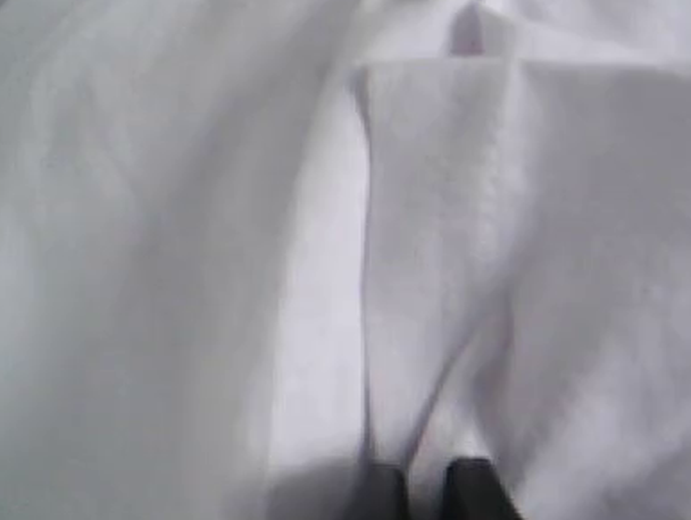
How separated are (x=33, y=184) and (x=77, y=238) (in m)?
0.015

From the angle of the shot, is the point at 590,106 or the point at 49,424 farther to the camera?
the point at 49,424

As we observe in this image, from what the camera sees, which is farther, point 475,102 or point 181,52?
point 181,52

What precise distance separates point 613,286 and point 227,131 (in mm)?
75

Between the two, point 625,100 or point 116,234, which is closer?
point 625,100

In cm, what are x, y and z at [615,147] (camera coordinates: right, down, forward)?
(4.0, -1.7, 12.8)

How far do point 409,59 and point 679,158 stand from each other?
0.143ft

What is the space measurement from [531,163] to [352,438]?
0.168ft

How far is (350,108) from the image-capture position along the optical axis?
0.142 metres

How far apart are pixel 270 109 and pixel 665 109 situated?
67 mm

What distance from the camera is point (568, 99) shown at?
131mm

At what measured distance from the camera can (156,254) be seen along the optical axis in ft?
0.546

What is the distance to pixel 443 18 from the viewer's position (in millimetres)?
142

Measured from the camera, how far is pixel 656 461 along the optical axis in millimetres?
120

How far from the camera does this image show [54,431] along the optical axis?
17.1cm

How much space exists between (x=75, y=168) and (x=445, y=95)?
7.8 cm

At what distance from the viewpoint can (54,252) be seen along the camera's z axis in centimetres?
17.6

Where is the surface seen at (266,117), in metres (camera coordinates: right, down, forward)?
(-0.014, -0.025, 0.156)

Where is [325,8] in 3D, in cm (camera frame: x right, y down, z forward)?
(-0.3, -4.4, 15.6)

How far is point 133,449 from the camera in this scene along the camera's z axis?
6.44 inches

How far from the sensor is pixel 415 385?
13.3 centimetres
